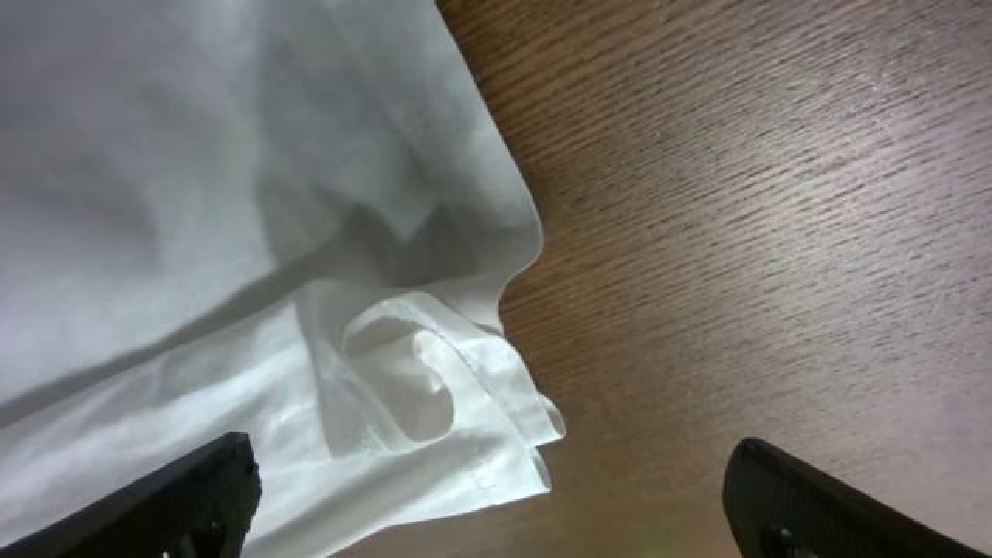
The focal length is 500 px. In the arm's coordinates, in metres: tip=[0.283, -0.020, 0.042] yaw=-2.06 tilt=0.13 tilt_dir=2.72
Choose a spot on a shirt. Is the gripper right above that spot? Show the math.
Shirt: at (419, 225)
Where the gripper would land: (490, 311)
Gap right in the picture ≈ -0.019 m
Gap up in the picture ≈ 0.024 m
Picture right, in the arm's axes = (cos(yaw), sin(yaw)) = (cos(-2.06), sin(-2.06)) = (-0.470, -0.883)
Picture up, in the arm's axes = (-sin(yaw), cos(yaw)) = (0.883, -0.470)
Move = gap right × picture right + gap up × picture up = -0.019 × (-0.470, -0.883) + 0.024 × (0.883, -0.470) = (0.030, 0.005) m
New position = tip + move = (0.283, -0.020) + (0.030, 0.005) = (0.313, -0.015) m
Length of the move = √(0.030² + 0.005²) = 0.030 m
Lined up (within 0.02 m)? 0.030 ≥ 0.02, so no
